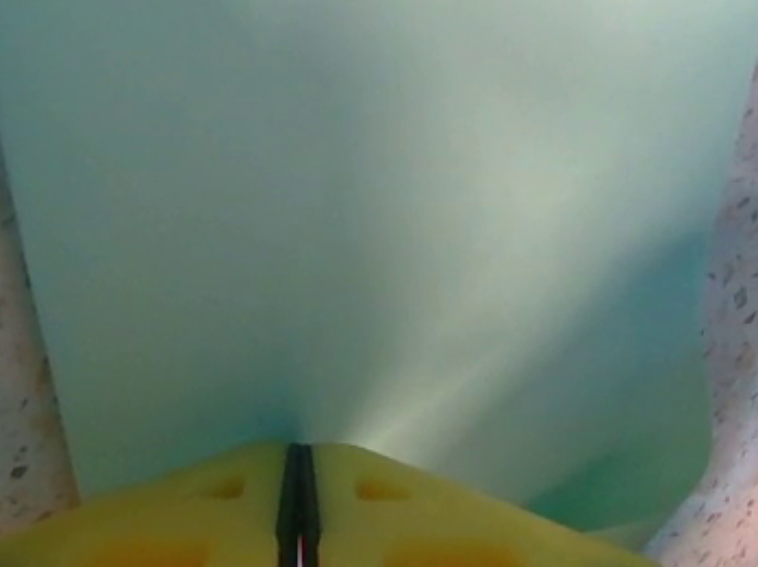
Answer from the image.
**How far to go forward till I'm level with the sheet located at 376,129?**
0.6 cm

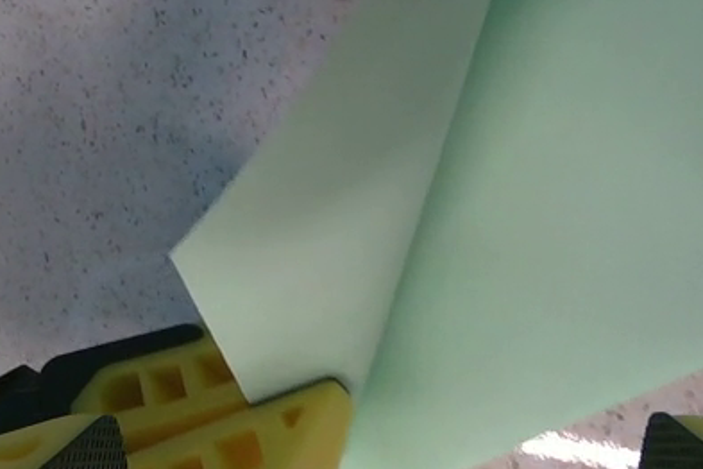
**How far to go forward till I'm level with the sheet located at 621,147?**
6.9 cm

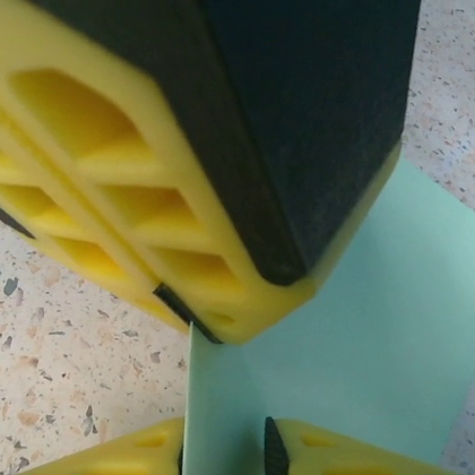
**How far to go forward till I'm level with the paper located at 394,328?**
4.7 cm

